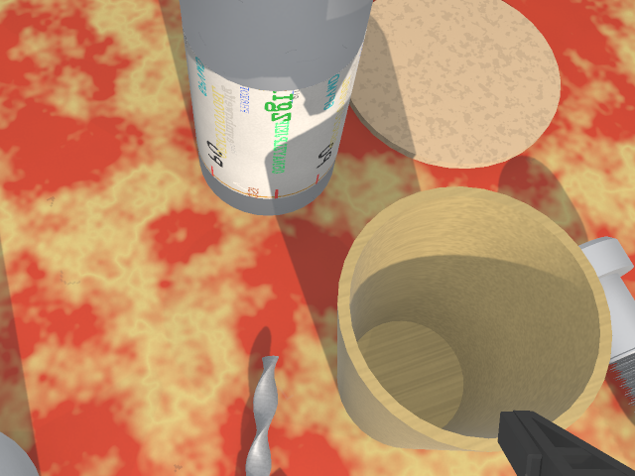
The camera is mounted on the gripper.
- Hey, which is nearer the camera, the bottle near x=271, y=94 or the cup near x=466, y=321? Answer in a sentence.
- In the depth comparison of the bottle near x=271, y=94 and the cup near x=466, y=321, the closer one is the bottle.
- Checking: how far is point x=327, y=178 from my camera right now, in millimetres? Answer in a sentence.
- The distance between the lens and point x=327, y=178 is 273 millimetres.
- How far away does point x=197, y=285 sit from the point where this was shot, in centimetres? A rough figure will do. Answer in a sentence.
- From the lens, point x=197, y=285 is about 26 centimetres away.
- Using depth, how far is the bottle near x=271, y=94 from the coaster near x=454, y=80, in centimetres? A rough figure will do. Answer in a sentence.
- The straight-line distance between the bottle near x=271, y=94 and the coaster near x=454, y=80 is 13 centimetres.
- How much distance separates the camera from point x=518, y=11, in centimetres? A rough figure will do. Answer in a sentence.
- Point x=518, y=11 sits 32 centimetres from the camera.
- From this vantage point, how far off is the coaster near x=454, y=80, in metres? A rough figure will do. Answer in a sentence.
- The depth of the coaster near x=454, y=80 is 0.30 metres.
